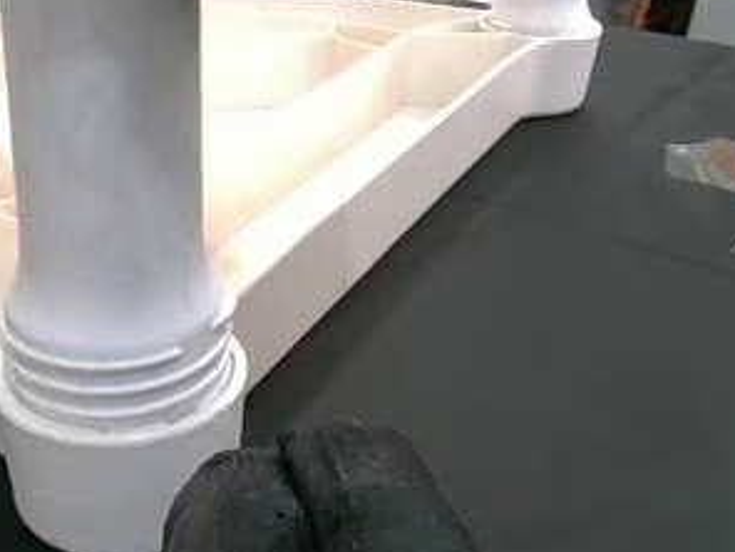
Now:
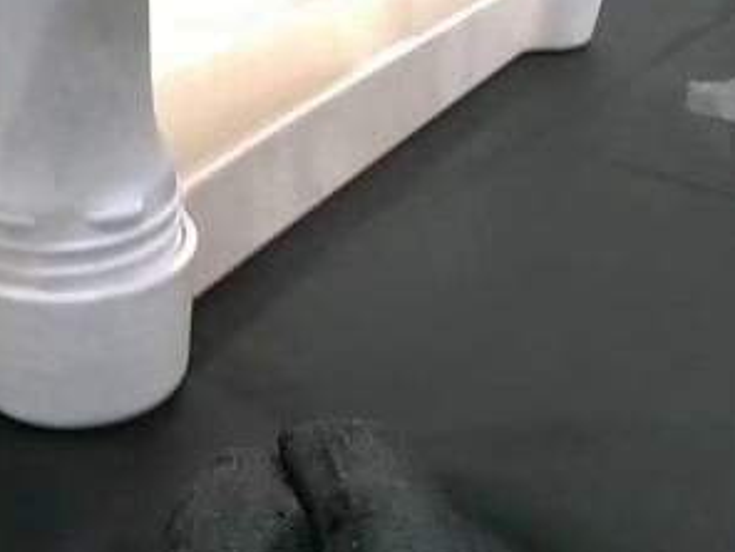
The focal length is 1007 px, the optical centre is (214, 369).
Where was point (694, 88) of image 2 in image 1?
[672, 151]
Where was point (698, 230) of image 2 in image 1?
[683, 305]
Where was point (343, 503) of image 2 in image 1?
on the gripper
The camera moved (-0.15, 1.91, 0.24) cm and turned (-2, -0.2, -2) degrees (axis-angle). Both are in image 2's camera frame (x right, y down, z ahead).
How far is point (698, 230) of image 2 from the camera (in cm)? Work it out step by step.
Same point in image 1: (683, 305)
Lens distortion: small
With the camera's turn undone = (683, 305) rotated by (2, 0.2, 2) degrees = (691, 286)
Shift in y = 286 - 230 = 56 px
Pixels from centre = 286 - 369 = -83 px
Depth = (focal length × move down - pixels from centre × move ahead) / shift = (1007 × 1.91 - (-83) × 0.24) / 56 = (1923.37 - (-19.92)) / 56 = 1943.29 / 56 = 34.7 cm
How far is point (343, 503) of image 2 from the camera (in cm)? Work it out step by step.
Same point in image 1: it moves with the camera, so can't triangulate
Estimated depth ≈ 7.7 cm
